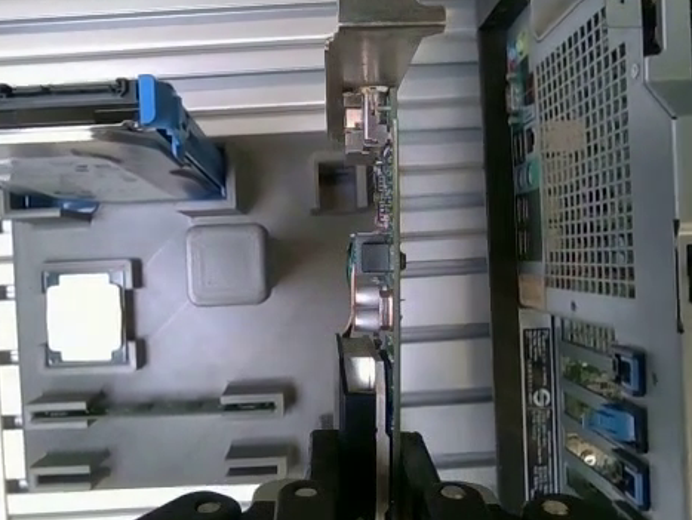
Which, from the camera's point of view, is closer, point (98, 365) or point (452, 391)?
point (98, 365)

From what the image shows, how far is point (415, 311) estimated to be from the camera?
13.96 inches

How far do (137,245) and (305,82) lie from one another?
140mm

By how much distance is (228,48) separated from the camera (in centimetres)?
35.1

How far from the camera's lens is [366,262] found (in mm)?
158

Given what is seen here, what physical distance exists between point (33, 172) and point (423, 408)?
246 mm

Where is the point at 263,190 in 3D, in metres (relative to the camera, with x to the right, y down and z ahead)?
(-0.049, -0.041, 0.344)

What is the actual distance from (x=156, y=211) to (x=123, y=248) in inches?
1.15

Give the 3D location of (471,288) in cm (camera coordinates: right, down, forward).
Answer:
(7.6, 1.7, 35.6)

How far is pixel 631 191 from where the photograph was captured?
0.692ft

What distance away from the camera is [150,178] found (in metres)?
0.27

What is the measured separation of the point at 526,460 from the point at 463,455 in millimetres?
38

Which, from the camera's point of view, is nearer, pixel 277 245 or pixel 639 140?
pixel 639 140

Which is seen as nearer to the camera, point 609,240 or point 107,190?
point 609,240

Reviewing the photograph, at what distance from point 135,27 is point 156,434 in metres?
0.24

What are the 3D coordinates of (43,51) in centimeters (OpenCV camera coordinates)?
(-18.3, -12.6, 34.7)

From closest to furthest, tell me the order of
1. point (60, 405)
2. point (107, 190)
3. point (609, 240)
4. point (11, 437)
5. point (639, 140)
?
point (639, 140)
point (609, 240)
point (107, 190)
point (60, 405)
point (11, 437)

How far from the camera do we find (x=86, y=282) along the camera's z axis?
0.33 meters

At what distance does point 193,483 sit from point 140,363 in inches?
3.11

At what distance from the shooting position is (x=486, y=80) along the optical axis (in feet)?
1.10

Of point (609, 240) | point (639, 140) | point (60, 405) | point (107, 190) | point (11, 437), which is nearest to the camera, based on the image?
point (639, 140)

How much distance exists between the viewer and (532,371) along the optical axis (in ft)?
1.11

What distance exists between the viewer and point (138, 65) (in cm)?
34.9
